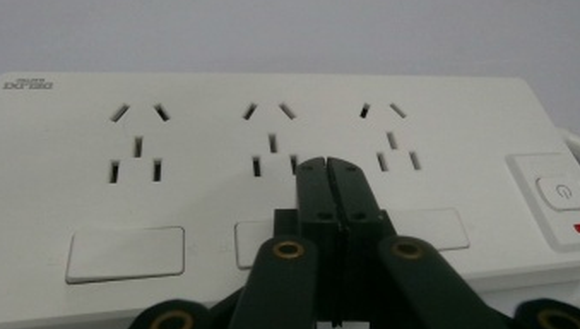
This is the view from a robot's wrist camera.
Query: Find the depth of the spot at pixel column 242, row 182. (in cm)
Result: I'd estimate 11.6 centimetres.
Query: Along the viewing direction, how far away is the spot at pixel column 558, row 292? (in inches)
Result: I'd estimate 5.2 inches.
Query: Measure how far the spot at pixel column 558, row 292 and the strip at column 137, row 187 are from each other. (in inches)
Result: Just about 5.8 inches.
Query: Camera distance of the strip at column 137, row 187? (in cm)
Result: Roughly 11.0 centimetres from the viewpoint.
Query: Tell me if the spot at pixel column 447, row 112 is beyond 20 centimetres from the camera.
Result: no
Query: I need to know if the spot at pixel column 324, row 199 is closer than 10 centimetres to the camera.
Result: yes
